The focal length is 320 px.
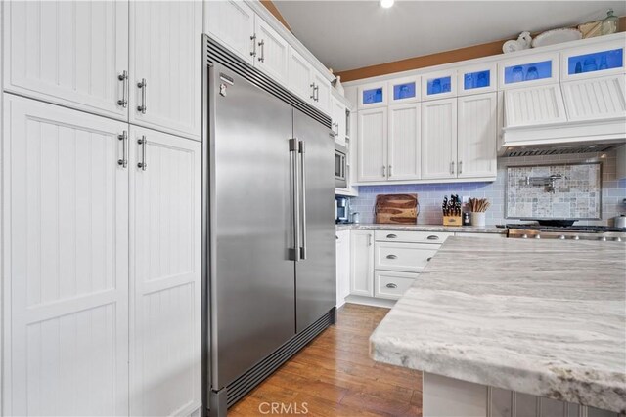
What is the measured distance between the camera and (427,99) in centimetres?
349

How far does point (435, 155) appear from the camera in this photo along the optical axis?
11.4ft

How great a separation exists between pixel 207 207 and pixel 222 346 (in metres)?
0.70

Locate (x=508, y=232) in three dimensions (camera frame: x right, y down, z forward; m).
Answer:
(1.71, 0.21, 2.78)

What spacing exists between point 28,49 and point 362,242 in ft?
9.76

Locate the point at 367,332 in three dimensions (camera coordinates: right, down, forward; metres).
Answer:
(0.46, 1.06, 2.72)

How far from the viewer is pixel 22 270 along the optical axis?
932mm

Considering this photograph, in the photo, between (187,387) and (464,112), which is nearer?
(187,387)

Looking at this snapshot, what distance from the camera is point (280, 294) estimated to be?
6.75 ft

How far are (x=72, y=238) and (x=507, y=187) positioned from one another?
3.74m

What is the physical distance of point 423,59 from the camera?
3701mm

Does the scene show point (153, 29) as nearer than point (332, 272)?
Yes

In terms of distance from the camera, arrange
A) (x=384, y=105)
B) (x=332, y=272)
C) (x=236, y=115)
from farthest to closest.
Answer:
(x=384, y=105) > (x=332, y=272) > (x=236, y=115)

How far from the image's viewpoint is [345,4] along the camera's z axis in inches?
111

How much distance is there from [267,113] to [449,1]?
2095mm

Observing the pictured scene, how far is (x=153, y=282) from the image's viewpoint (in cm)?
130

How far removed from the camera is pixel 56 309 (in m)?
1.00

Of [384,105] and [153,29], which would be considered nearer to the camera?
[153,29]

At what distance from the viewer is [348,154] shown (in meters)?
3.82

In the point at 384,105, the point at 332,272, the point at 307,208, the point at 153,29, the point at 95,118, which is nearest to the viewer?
the point at 95,118

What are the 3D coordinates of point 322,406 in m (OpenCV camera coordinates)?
(0.05, 1.07, 1.71)

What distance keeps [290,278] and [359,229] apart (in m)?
1.45

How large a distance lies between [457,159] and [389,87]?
113cm
